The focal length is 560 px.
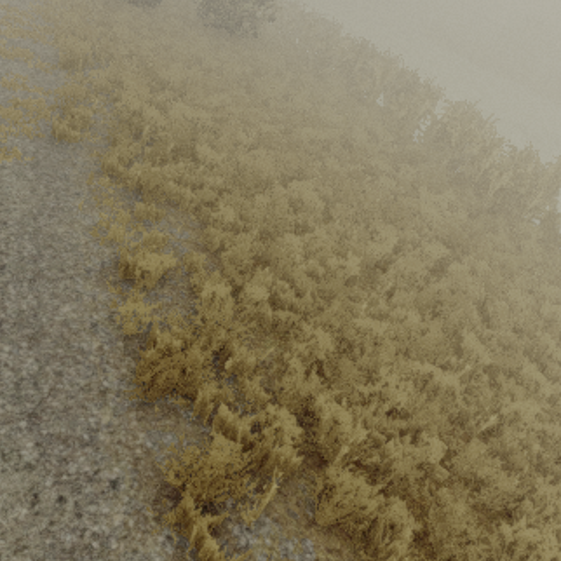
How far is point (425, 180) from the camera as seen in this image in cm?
1420

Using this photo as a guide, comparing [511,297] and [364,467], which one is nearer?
[364,467]

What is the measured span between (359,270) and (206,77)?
8.42m

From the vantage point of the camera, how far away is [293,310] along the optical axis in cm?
841

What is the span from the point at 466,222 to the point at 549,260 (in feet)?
6.59

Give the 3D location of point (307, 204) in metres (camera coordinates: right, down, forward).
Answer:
(0.53, -1.55, 10.86)

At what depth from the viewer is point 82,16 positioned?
16.2 m

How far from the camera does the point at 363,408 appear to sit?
6942 millimetres

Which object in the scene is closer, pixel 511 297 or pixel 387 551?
pixel 387 551

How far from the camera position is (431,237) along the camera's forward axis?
1233 cm

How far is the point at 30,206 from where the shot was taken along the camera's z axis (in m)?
8.06

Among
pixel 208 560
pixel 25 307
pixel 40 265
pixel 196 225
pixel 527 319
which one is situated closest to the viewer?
pixel 208 560

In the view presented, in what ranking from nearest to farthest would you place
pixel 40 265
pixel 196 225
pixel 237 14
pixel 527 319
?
pixel 40 265
pixel 196 225
pixel 527 319
pixel 237 14

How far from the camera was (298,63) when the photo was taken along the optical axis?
2217 centimetres

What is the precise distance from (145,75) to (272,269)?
26.2 ft

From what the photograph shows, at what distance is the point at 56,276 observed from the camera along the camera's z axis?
7.10m

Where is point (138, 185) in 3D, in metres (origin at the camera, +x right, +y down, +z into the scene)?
(-2.46, -1.70, 9.54)

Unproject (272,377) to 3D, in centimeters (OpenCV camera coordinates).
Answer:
(-9, 113, 728)

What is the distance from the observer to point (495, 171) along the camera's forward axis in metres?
14.5

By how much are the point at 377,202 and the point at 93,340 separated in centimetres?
778

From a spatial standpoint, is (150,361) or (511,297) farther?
(511,297)

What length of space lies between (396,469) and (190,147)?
289 inches
